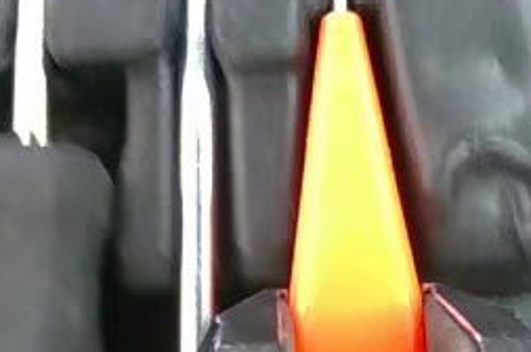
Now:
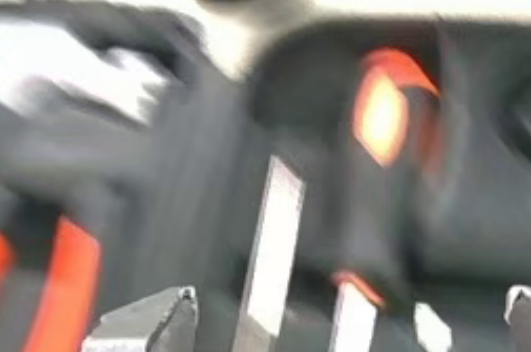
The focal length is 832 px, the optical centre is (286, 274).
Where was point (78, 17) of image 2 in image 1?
out of view
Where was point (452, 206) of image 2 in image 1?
out of view
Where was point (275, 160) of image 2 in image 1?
out of view
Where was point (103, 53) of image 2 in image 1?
out of view
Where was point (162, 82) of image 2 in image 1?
out of view
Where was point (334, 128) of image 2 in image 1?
out of view
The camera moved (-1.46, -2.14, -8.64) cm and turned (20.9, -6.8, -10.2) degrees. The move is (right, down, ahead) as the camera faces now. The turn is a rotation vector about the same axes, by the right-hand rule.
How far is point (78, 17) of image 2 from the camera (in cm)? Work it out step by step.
In image 1: out of view, so can't triangulate
Depth: about 29.0 cm
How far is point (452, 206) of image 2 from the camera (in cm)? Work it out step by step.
In image 1: out of view, so can't triangulate
Depth: about 23.4 cm
